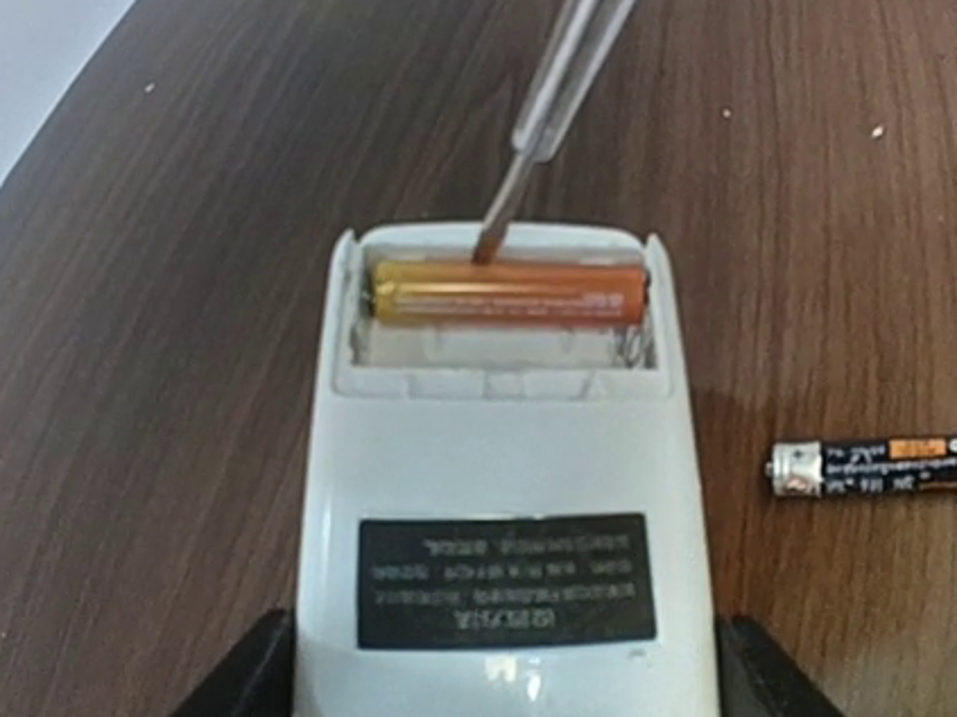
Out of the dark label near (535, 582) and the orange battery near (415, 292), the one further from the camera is the orange battery.
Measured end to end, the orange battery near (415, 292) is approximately 1.7 inches.
